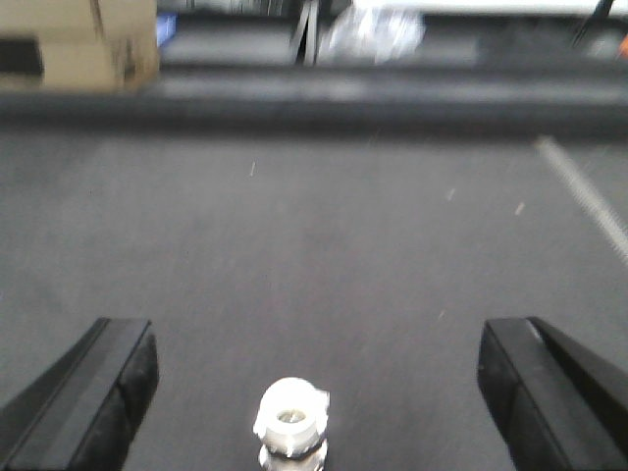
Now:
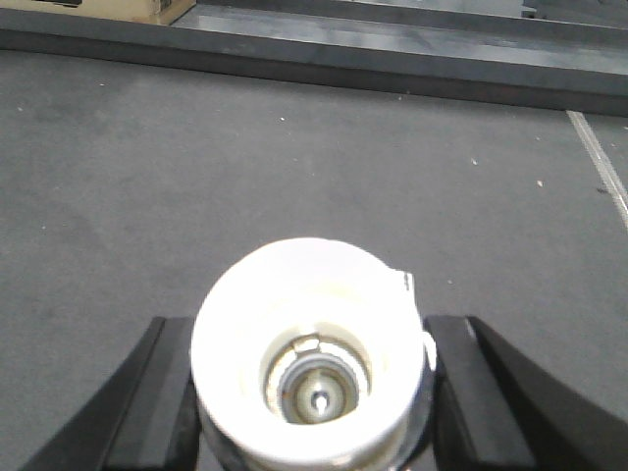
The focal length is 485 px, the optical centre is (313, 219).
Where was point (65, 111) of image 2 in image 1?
[26, 181]
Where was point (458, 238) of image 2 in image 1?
[445, 270]
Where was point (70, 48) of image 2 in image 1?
[33, 122]
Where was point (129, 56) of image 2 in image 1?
[94, 125]
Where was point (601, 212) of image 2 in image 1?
[584, 232]
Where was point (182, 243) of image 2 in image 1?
[150, 300]
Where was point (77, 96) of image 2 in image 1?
[39, 166]
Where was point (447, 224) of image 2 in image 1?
[431, 256]
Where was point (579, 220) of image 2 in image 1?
[564, 241]
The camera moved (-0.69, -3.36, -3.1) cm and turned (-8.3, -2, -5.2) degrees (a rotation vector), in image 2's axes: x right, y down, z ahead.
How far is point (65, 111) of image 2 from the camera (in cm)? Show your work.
In image 1: (26, 181)
Lens distortion: small
Without the rotation = (26, 181) rotated by (8.3, 2, 5.2) degrees = (49, 85)
Shift in y = 85 − 111 = -26 px
Pixels from centre = 85 − 219 = -134 px
Depth = (focal length × move down − pixels from centre × move ahead) ÷ shift = (485 × (-3.36) − (-134) × (-3.1)) ÷ (-26) = (-1629.6 − 415.4) ÷ (-26) = -2045 ÷ (-26) = 78.7 cm
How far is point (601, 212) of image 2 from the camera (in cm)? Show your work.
In image 1: (584, 232)
Lens distortion: small
Without the rotation = (584, 232) rotated by (8.3, 2, 5.2) degrees = (608, 187)
Shift in y = 187 − 212 = -25 px
Pixels from centre = 187 − 219 = -32 px
Depth = (focal length × move down − pixels from centre × move ahead) ÷ shift = (485 × (-3.36) − (-32) × (-3.1)) ÷ (-25) = (-1629.6 − 99.2) ÷ (-25) = -1728.8 ÷ (-25) = 69.2 cm
